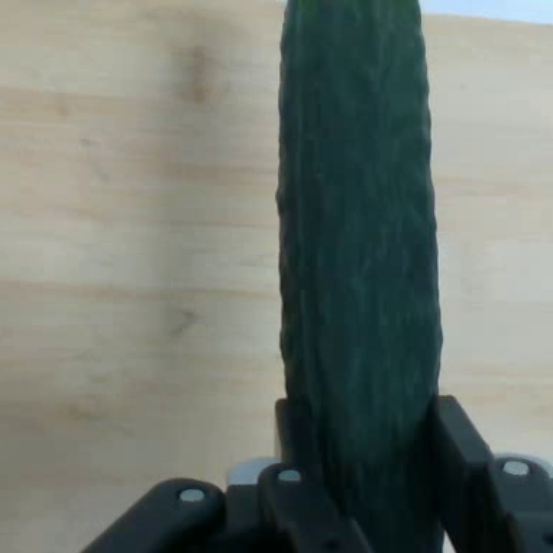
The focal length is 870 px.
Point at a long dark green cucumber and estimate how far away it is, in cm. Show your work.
Pixel: (355, 196)
Opposite edges: (282, 292), (436, 288)
Size in the image = sqrt((436 - 282)^2 + (292 - 288)^2) = 154 px
Physical size: about 3.3 cm
Depth = focal length * physical size / size in the image = 870 * 3.3 / 154 = 18.6 cm
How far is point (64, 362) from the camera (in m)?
0.29
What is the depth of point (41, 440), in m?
0.28
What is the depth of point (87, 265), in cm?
29.6
